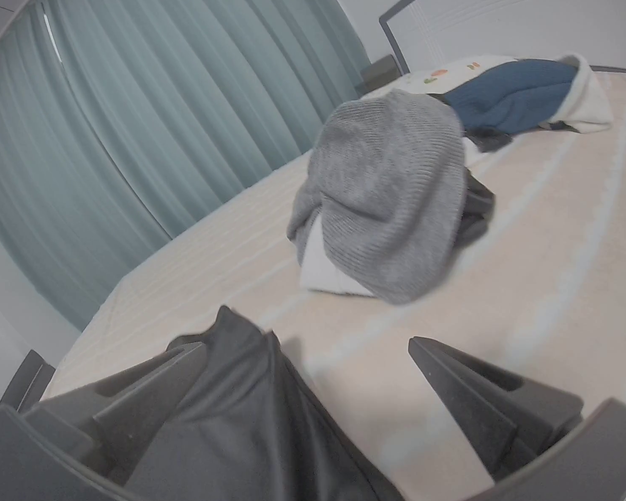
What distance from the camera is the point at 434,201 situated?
0.13 meters

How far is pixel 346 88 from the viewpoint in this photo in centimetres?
121.5

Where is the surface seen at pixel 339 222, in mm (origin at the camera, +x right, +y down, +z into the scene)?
(20, -21, 167)

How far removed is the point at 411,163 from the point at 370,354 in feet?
0.43

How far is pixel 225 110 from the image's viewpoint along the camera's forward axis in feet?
3.45

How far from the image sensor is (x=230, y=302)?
272mm

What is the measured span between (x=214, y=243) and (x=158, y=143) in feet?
3.33

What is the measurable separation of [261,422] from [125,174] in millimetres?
1573

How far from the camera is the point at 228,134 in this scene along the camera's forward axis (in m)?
1.12

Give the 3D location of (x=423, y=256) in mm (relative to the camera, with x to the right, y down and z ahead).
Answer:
(68, 5, 128)

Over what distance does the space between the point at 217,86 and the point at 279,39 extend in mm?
472

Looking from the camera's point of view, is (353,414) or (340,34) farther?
(340,34)

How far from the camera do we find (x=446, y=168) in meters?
0.13

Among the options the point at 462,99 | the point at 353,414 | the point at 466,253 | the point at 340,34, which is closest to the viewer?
the point at 353,414

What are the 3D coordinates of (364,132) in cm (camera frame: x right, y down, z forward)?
(4.5, -9.8, 16.7)

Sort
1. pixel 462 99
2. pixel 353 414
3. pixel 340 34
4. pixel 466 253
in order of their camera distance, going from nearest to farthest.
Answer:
pixel 353 414 → pixel 466 253 → pixel 462 99 → pixel 340 34

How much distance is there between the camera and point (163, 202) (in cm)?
118.1

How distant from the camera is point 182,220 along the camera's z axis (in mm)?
1257

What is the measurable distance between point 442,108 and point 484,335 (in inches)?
6.77

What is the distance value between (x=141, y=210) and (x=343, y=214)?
152.0 cm

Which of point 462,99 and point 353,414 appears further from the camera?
point 462,99

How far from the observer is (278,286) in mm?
252
